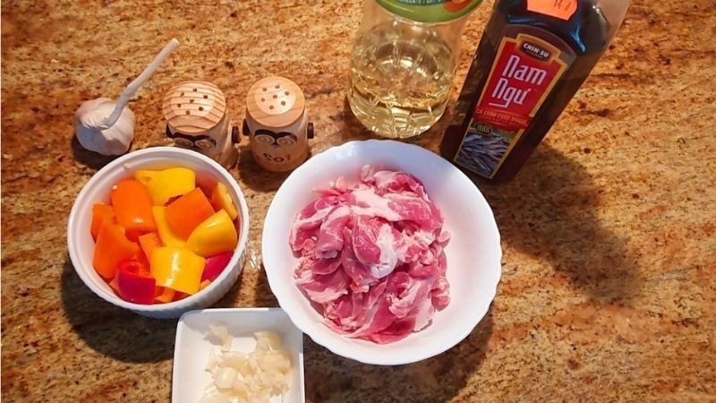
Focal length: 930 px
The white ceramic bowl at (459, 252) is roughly 0.179 meters across.
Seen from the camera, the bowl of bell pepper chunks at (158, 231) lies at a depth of 0.702 meters.
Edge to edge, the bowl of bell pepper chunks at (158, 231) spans 0.135 meters.
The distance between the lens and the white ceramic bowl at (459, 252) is 0.709 meters.
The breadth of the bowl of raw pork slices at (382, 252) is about 0.176 meters.
